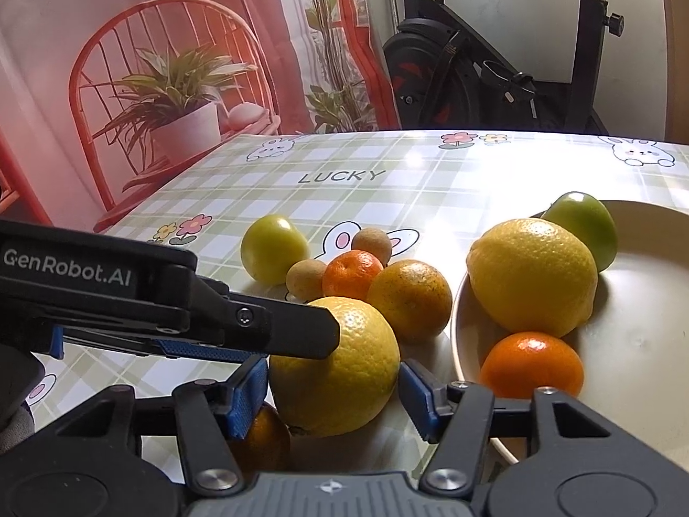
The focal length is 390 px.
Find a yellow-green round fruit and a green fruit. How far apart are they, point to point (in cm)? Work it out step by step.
Yellow-green round fruit: pixel (332, 396), depth ≈ 13.1 cm
Green fruit: pixel (274, 245), depth ≈ 25.4 cm
Offset across the image ≈ 7.1 cm
Depth offset = 25.4 - 13.1 = 12.3 cm
Total distance = √(offset across the image² + depth offset²) = √(7.1² + 12.3²) = 14.2 cm
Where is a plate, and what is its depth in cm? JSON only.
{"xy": [653, 290], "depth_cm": 16.8}
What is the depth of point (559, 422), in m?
0.075
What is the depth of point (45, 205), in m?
0.559
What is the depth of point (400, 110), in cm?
128.6
